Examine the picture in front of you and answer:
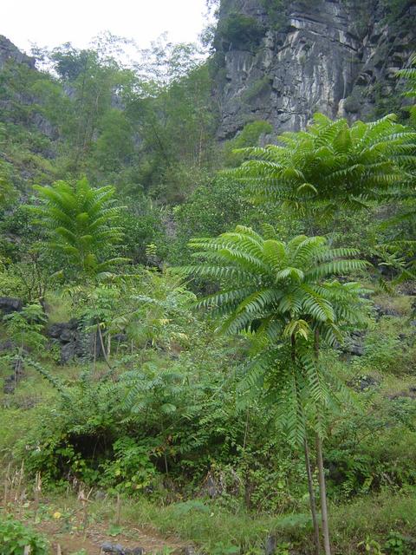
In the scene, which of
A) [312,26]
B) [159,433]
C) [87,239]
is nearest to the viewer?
[159,433]

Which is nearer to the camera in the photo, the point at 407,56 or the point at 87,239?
the point at 87,239

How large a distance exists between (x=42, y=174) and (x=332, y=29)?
72.2 feet

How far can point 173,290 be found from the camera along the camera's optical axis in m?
8.36

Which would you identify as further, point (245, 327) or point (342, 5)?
point (342, 5)

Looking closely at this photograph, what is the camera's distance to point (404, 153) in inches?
198

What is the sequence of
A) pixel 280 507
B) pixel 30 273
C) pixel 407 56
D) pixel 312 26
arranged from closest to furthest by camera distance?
pixel 280 507
pixel 30 273
pixel 407 56
pixel 312 26

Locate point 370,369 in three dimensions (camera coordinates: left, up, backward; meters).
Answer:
(-3.71, -2.11, -10.45)

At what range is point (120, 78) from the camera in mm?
32969

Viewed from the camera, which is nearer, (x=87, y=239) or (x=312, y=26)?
(x=87, y=239)

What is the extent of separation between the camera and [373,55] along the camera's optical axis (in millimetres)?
28781

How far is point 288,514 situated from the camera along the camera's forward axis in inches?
221

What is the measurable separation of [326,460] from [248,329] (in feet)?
10.6

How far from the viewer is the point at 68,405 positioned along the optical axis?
7.28m

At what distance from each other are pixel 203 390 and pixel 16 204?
1308 cm

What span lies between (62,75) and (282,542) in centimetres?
4588

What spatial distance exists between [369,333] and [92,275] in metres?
6.49

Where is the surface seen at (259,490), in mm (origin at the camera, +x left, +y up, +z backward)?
(-687, -2834, -6094)

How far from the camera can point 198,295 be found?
15703 millimetres

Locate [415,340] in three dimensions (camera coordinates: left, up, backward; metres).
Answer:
(-4.40, -1.33, -9.69)

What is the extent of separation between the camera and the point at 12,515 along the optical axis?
414 centimetres

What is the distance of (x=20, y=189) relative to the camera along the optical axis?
21.5 m

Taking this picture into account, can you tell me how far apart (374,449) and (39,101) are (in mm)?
37701
